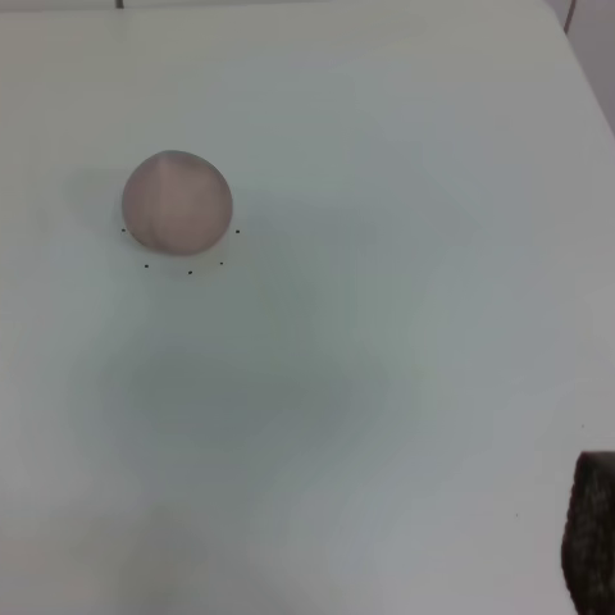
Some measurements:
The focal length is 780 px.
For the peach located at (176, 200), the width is 7 centimetres.
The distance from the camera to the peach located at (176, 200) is 45 centimetres.
